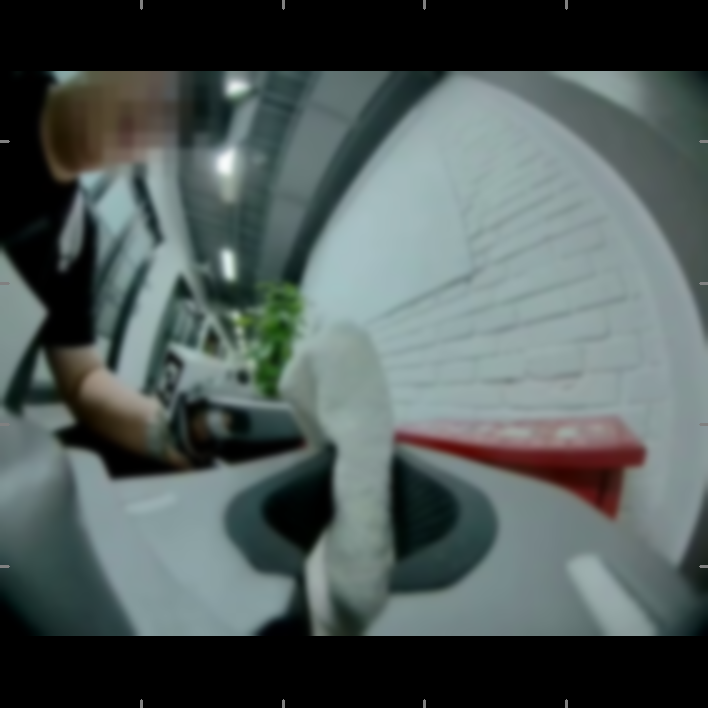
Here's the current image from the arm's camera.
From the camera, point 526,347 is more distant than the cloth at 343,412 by 233 mm.
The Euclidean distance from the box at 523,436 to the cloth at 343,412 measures 243 mm.
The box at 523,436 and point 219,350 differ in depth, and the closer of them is the box at 523,436.
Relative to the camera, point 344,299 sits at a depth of 1310 mm.
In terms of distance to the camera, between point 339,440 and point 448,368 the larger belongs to point 448,368.
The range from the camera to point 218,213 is 2386 mm.
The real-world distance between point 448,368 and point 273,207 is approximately 2984 mm.
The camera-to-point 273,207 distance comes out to 2186 mm.
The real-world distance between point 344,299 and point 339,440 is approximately 1288 mm.
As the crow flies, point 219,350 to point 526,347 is 6260 mm.
